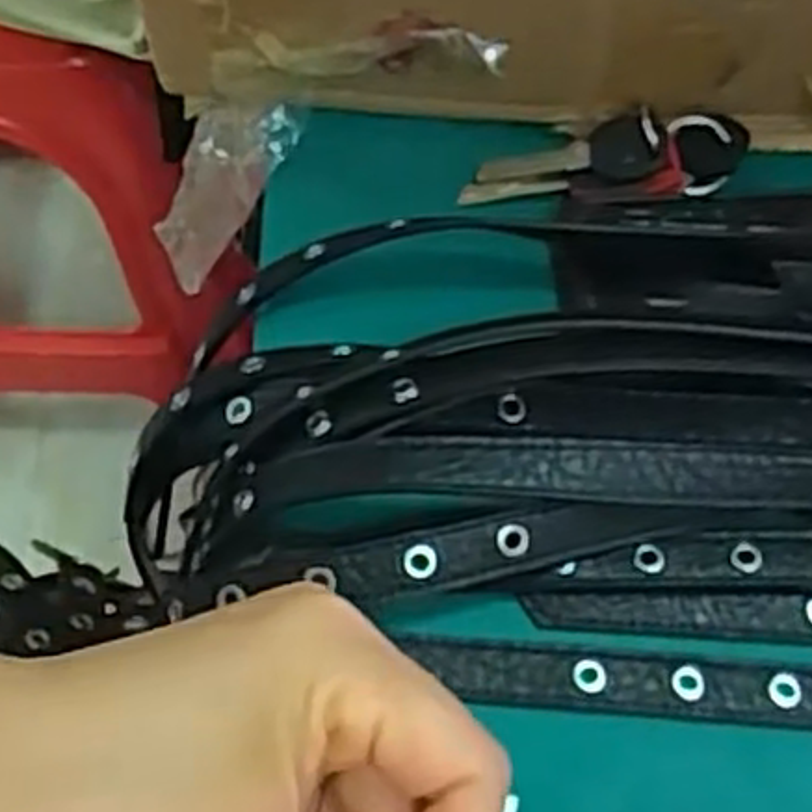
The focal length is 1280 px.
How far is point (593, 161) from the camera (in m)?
0.464
